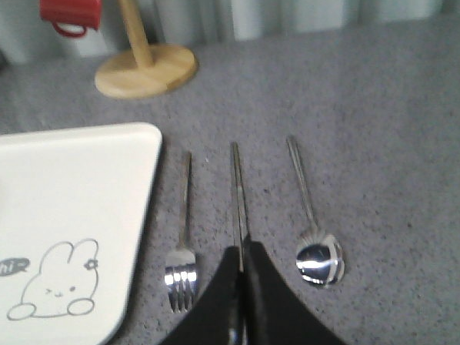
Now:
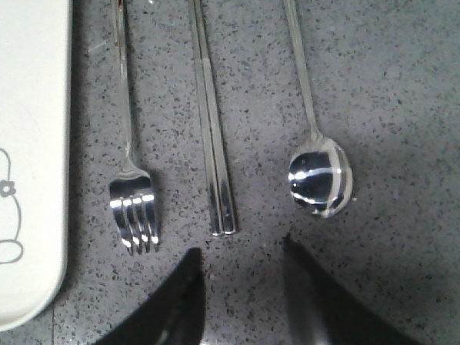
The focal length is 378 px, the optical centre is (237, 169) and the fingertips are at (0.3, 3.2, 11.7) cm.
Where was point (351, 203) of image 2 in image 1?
[345, 278]
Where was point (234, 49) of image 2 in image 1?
[258, 183]
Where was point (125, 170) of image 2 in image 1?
[176, 249]
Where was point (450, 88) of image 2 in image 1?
[414, 204]
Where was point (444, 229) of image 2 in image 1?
[422, 297]
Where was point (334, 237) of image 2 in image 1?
[333, 302]
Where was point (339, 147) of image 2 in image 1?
[334, 239]
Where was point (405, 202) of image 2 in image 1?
[388, 278]
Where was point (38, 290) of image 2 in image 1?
[99, 333]
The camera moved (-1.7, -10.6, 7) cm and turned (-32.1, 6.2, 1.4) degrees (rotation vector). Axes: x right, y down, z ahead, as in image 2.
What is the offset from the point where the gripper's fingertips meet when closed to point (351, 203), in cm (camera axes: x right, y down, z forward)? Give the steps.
In image 1: (345, 278)
Lens distortion: small
Without the rotation = (345, 278) rotated by (32.1, -6.2, -1.4) degrees = (301, 58)
Parallax in y = 58 − 203 = -145 px
Pixels from centre = 58 − 169 = -111 px
Depth = (focal length × move down − pixels from centre × move ahead) / parallax = (378 × (-10.6) − (-111) × 7) / (-145) = (-4006.8 − (-777)) / (-145) = -3229.8 / (-145) = 22.3 cm
Right of the camera = (x − centre x) × depth / focal length = (351 − 237) × 22.3 / 378 = 6.7 cm
Down from the camera = (y − centre y) × depth / focal length = (203 − 169) × 22.3 / 378 = 2.0 cm
Offset = (right, down, depth) − fingertips = (6.7, 2.0, 22.3) − (0.3, 3.2, 11.7) = (6.4, -1.2, 10.6) cm
Between the fingers? no
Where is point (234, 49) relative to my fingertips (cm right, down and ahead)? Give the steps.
In image 1: (258, 183)
Lens distortion: small
Without the rotation = (258, 183) rotated by (32.1, -6.2, -1.4) degrees = (213, -49)
Parallax in y = -49 − 49 = -98 px
Pixels from centre = -49 − 169 = -218 px
Depth = (focal length × move down − pixels from centre × move ahead) / parallax = (378 × (-10.6) − (-218) × 7) / (-98) = (-4006.8 − (-1526)) / (-98) = -2480.8 / (-98) = 25.3 cm
Right of the camera = (x − centre x) × depth / focal length = (234 − 237) × 25.3 / 378 = -0.2 cm
Down from the camera = (y − centre y) × depth / focal length = (49 − 169) × 25.3 / 378 = -8.0 cm
Offset = (right, down, depth) − fingertips = (-0.2, -8.0, 25.3) − (0.3, 3.2, 11.7) = (-0.5, -11.2, 13.6) cm
Between the fingers? no
